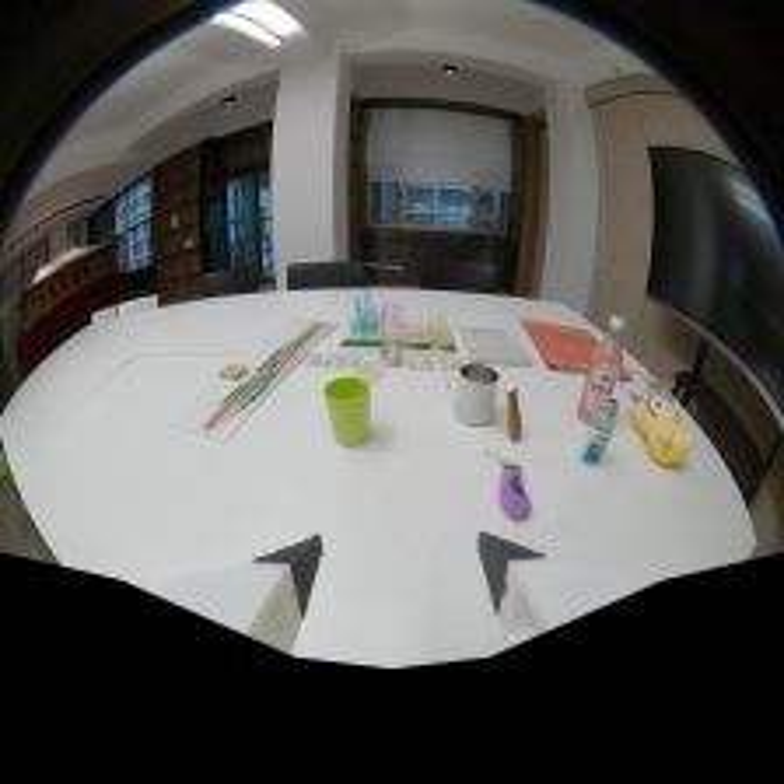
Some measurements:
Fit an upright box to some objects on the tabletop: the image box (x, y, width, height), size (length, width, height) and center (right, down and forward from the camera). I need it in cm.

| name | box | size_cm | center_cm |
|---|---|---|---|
| purple eggplant toy | [483, 452, 49, 70] | [11.1, 4.1, 3.4] | [15.6, 12.8, 38.4] |

